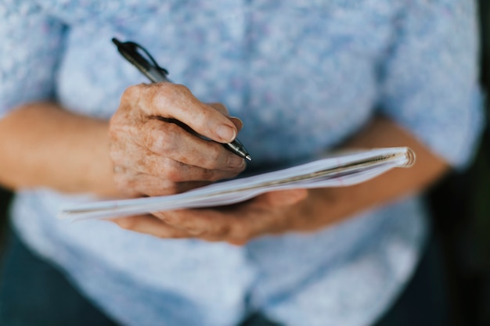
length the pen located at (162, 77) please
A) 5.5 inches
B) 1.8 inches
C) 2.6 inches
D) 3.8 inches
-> A) 5.5 inches
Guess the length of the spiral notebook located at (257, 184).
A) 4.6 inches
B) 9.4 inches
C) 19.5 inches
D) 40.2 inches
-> B) 9.4 inches
